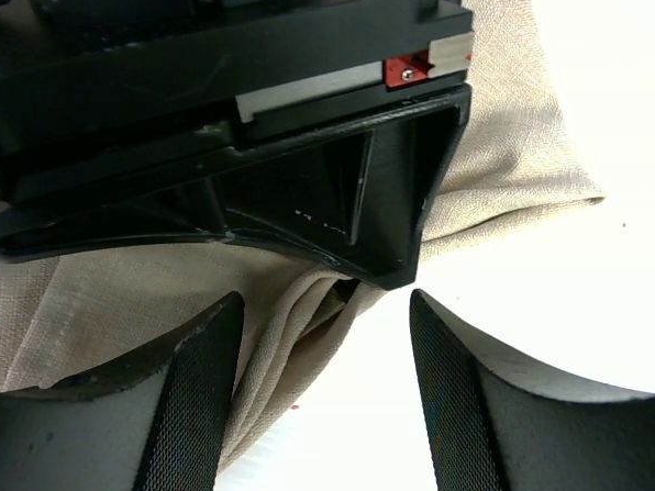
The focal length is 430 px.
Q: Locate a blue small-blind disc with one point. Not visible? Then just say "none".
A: none
